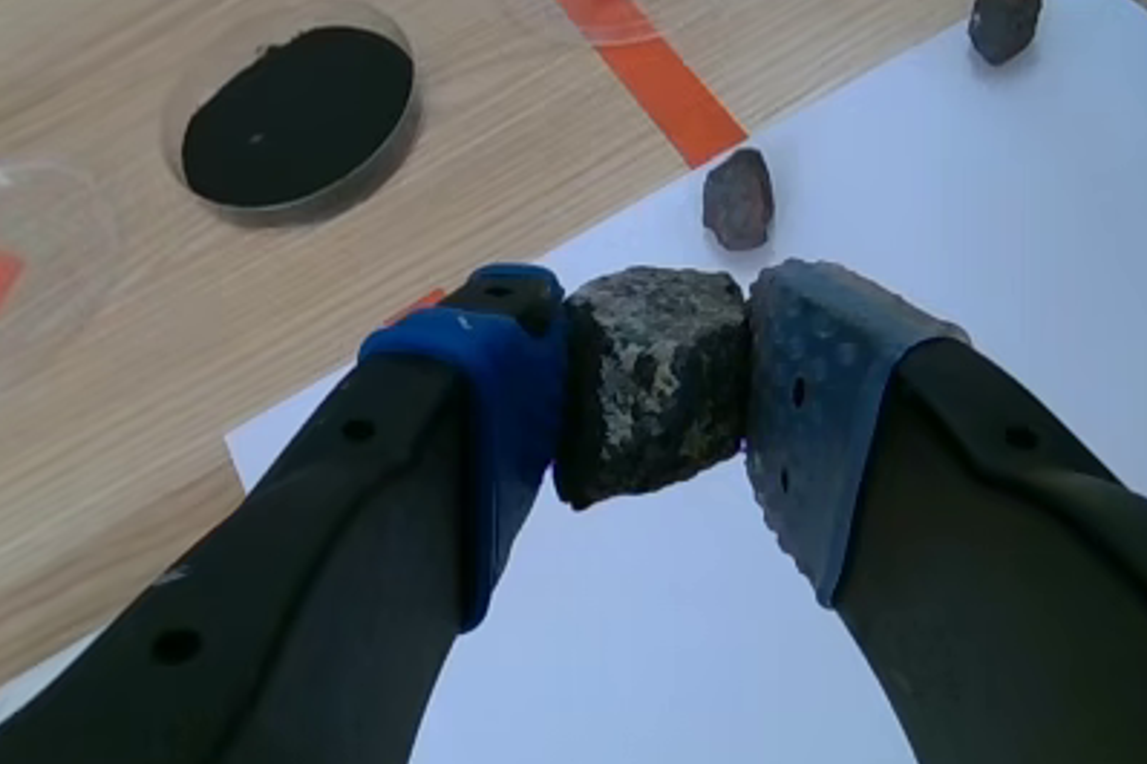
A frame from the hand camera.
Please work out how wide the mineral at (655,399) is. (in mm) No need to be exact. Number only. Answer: 23
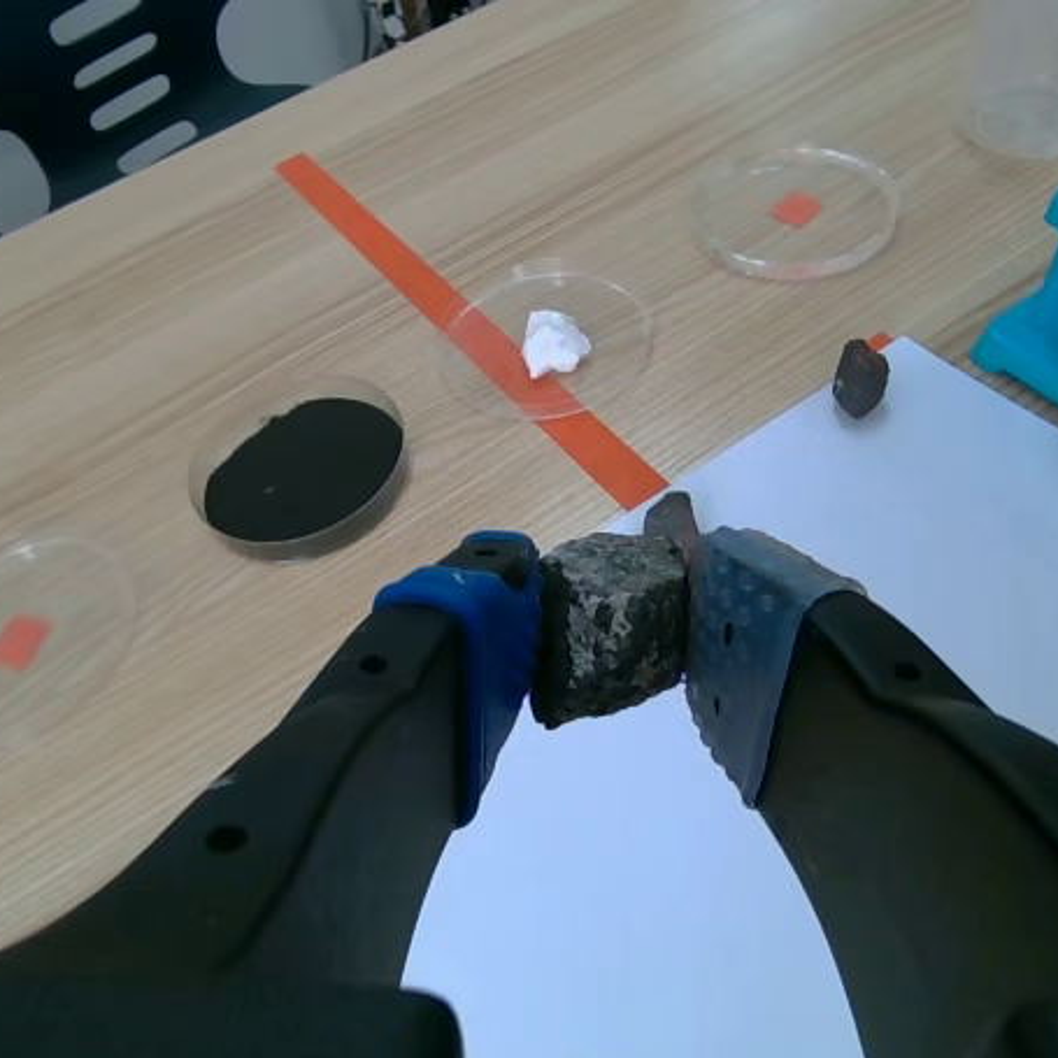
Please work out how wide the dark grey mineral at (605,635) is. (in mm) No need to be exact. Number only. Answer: 24
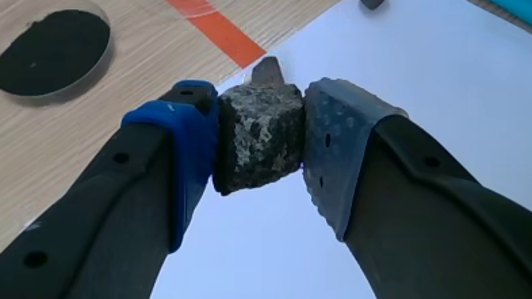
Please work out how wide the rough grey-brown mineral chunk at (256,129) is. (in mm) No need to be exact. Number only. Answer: 23
